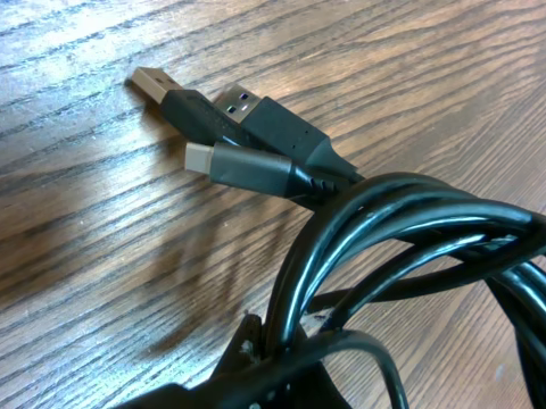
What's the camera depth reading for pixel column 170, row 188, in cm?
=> 12.1 cm
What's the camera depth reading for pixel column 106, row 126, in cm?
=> 10.9 cm
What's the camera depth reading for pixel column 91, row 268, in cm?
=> 11.1 cm
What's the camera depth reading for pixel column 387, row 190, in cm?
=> 9.6 cm
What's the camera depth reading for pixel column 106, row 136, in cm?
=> 10.9 cm
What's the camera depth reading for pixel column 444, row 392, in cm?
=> 23.4 cm
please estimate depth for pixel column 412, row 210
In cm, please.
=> 9.3 cm
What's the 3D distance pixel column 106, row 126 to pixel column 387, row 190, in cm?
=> 8.2 cm
